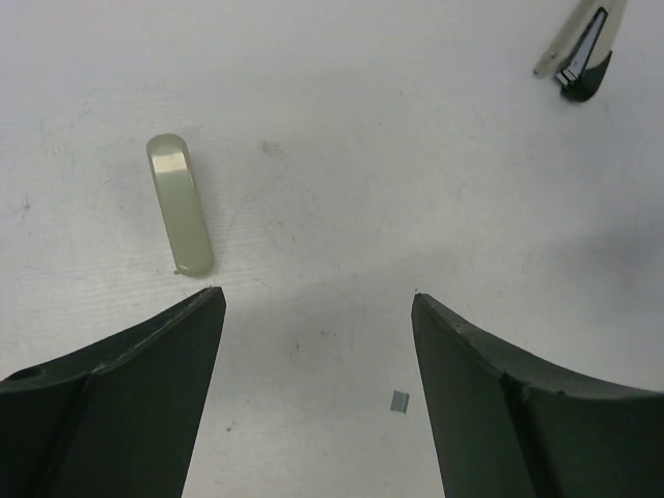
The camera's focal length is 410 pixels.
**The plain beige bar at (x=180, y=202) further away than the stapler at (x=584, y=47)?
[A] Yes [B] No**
[B] No

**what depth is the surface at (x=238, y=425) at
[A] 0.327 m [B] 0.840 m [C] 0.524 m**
[A] 0.327 m

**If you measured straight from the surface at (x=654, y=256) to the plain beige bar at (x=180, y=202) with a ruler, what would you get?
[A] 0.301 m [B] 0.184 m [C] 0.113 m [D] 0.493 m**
[D] 0.493 m

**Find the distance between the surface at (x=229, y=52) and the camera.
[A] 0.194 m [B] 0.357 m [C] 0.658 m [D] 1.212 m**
[B] 0.357 m

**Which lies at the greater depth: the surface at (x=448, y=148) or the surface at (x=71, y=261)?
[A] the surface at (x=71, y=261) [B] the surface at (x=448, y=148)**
[B] the surface at (x=448, y=148)

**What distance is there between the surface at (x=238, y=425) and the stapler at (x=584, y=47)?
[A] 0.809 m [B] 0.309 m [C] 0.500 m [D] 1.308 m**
[C] 0.500 m

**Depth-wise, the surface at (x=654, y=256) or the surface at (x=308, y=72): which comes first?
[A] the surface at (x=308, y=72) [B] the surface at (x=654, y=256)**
[A] the surface at (x=308, y=72)

